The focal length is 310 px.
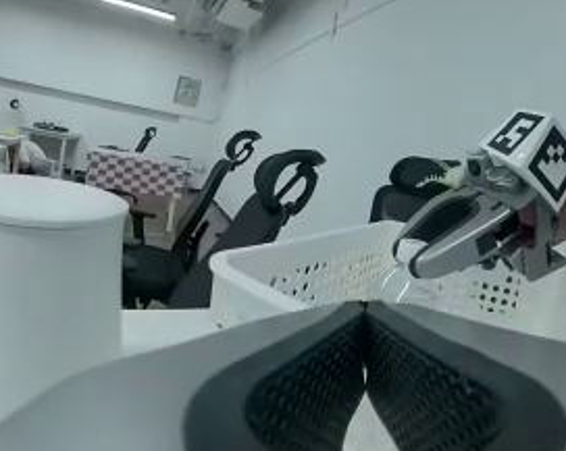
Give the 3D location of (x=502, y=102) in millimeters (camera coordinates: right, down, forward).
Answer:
(855, -459, 970)

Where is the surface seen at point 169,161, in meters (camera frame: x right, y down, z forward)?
(-1.286, -0.681, 3.520)

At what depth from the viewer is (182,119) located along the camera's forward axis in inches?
236.65

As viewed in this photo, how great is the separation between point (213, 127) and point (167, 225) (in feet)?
10.304

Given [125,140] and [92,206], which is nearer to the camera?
[92,206]

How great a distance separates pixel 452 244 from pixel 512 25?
127.2cm

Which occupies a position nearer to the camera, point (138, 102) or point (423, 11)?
point (423, 11)

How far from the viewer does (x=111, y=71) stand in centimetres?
522.4

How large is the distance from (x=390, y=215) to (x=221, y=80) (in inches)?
221.04

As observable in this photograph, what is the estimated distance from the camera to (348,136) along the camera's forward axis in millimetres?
1995

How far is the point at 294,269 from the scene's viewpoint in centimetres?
27.6

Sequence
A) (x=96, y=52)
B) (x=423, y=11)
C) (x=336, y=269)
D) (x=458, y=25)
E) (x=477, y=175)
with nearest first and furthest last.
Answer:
(x=477, y=175) → (x=336, y=269) → (x=458, y=25) → (x=423, y=11) → (x=96, y=52)

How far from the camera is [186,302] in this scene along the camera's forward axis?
828mm

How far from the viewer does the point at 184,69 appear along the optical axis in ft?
18.445

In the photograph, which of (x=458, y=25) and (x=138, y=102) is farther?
(x=138, y=102)

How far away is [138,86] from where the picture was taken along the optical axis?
5.489 meters

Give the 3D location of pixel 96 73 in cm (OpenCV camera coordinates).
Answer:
(-352.9, -254.3, 514.6)

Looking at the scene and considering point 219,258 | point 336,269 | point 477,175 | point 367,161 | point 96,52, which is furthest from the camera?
point 96,52

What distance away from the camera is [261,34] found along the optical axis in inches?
166.70

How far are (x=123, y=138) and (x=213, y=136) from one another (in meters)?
1.728

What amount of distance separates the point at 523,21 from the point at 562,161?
117.7 centimetres

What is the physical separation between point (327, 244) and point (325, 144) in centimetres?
206.5

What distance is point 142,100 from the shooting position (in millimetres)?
5612
